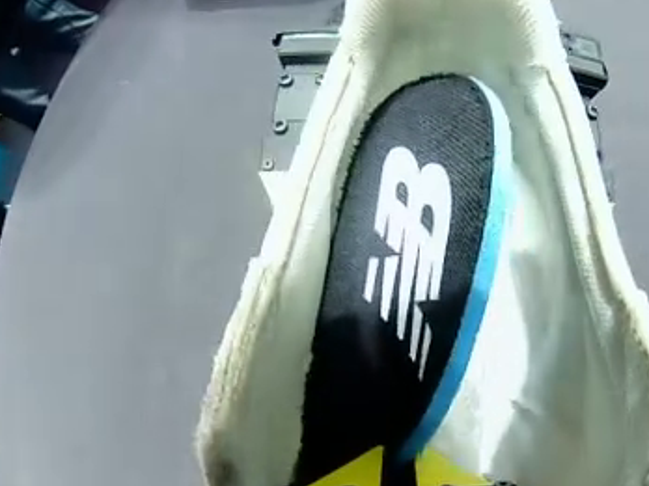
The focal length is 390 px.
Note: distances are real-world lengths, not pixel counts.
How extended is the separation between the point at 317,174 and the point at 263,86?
0.534 feet

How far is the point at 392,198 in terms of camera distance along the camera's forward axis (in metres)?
0.098

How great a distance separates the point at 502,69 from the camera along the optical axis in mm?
86

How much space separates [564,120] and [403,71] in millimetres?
45

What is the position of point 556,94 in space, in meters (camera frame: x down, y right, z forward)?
(-0.037, 0.051, 0.076)

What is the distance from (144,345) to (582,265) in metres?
0.189

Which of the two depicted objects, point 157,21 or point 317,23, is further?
point 157,21

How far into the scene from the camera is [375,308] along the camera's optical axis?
0.096 m

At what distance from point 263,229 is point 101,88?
0.787 feet

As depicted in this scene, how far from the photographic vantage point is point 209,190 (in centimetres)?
20.5

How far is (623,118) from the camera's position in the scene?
6.54 inches

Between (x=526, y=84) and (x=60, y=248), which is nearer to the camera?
(x=526, y=84)

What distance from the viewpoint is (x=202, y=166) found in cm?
21.3

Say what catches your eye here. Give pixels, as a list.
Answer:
- shoe (623, 438)
- black insole (409, 269)

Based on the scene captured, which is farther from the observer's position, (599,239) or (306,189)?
(306,189)

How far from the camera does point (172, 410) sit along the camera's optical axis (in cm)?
16.5

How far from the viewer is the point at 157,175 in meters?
0.221

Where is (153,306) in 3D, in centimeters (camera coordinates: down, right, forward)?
(2.9, -8.8, 18.8)
